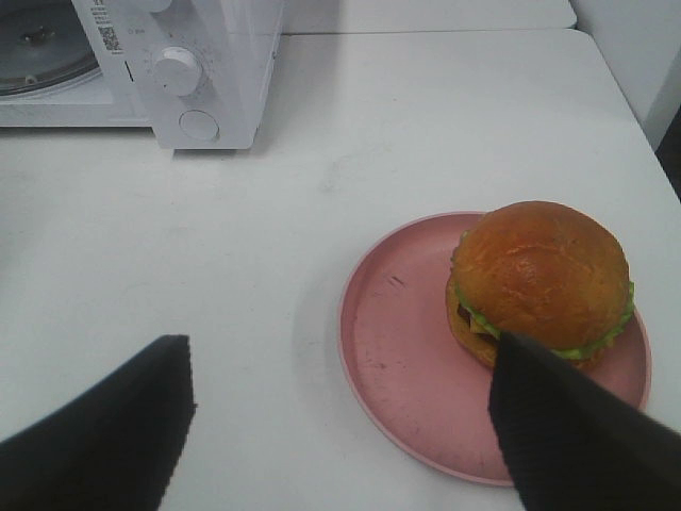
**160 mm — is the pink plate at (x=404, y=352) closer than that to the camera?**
nope

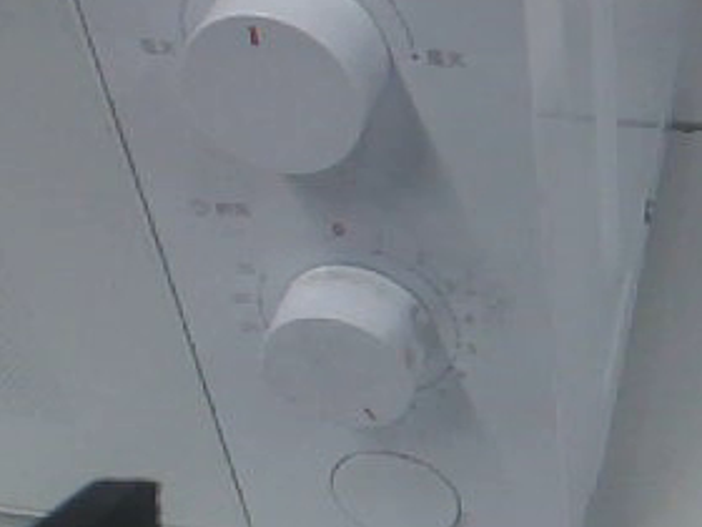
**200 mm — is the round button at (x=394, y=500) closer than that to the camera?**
nope

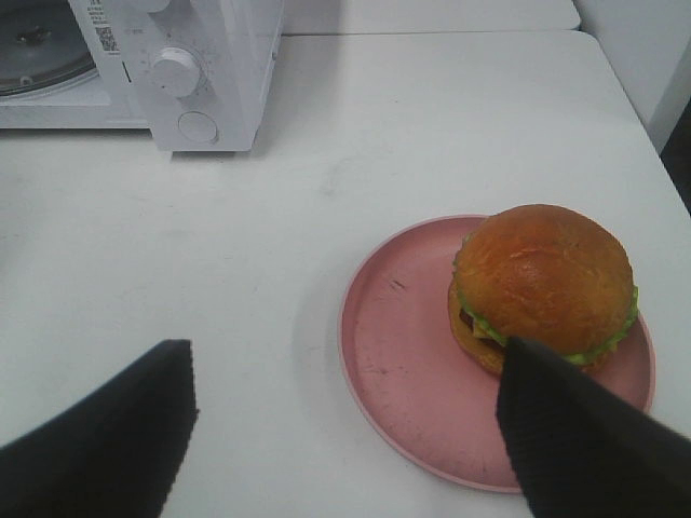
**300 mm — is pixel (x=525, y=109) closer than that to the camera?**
nope

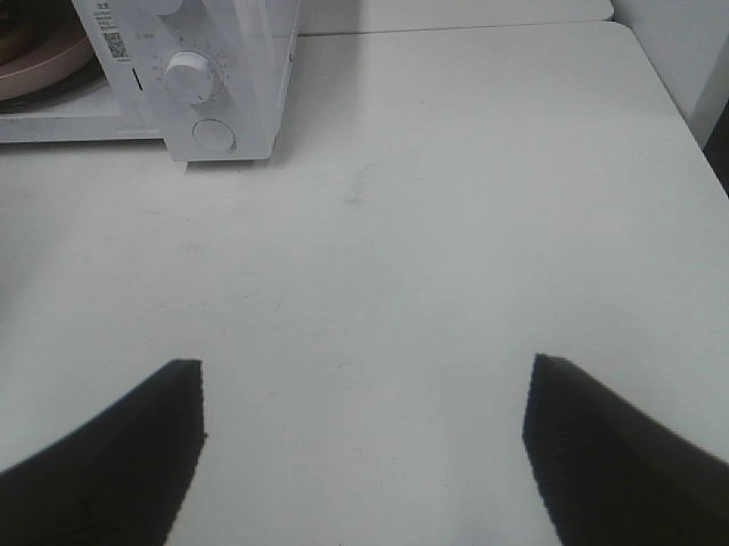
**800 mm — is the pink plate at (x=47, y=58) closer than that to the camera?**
yep

